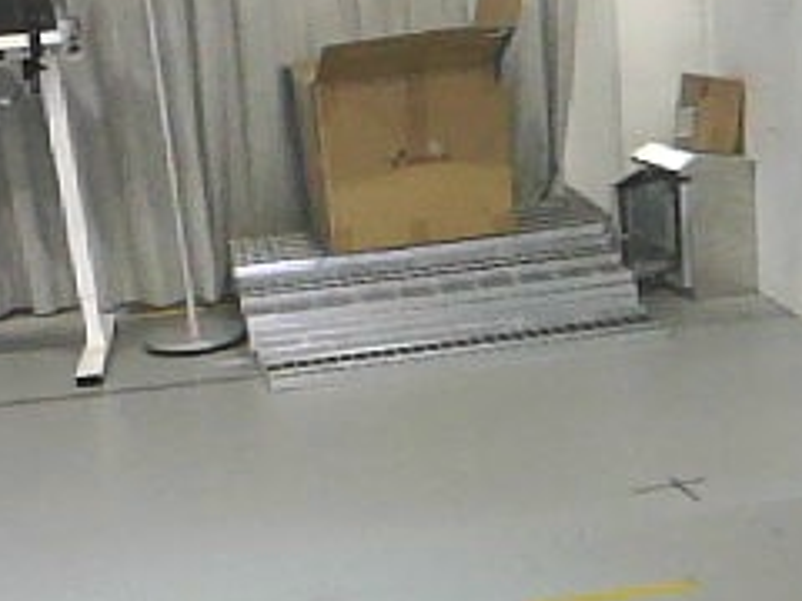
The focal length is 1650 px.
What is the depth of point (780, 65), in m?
4.02
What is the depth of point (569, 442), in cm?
328.6
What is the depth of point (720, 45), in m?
4.47
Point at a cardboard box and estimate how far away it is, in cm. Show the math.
Position in the image: (406, 115)
Edge pixels: (303, 129), (509, 104)
Span in pixels = sqrt((509 - 303)^2 + (129 - 104)^2) = 208 px
True span: about 52.7 cm
Distance from the camera = focal length * true span / span in pixels = 1650 * 52.7 / 208 = 418.1 cm
